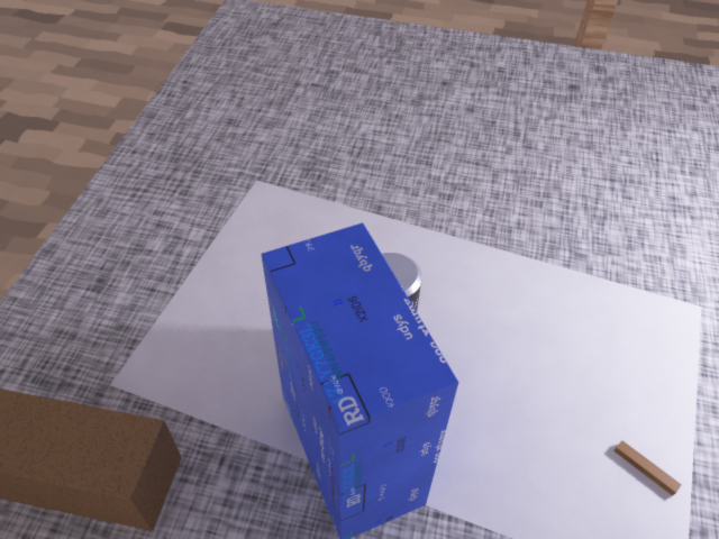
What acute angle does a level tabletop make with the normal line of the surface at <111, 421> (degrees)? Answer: 90
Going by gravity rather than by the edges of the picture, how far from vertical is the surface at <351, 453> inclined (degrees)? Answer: 0
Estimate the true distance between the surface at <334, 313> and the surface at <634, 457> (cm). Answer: 34.4
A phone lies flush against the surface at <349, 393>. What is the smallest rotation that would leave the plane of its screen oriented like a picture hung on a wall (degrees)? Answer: 90
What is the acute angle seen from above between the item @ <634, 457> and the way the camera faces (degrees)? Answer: 46
